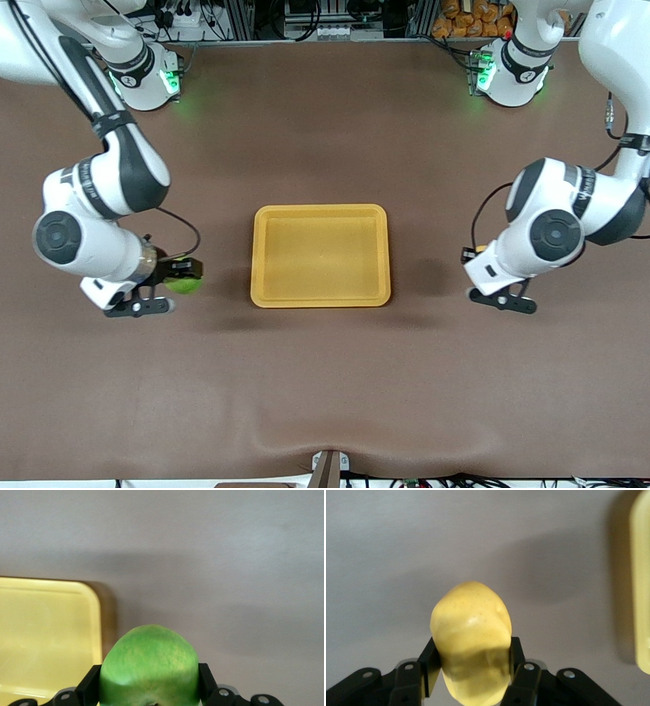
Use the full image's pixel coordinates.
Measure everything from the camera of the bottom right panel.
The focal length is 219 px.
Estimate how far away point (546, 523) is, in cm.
26.0
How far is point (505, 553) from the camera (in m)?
0.27
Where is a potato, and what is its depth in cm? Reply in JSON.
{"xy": [471, 640], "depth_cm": 13.8}
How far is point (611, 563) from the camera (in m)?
0.28
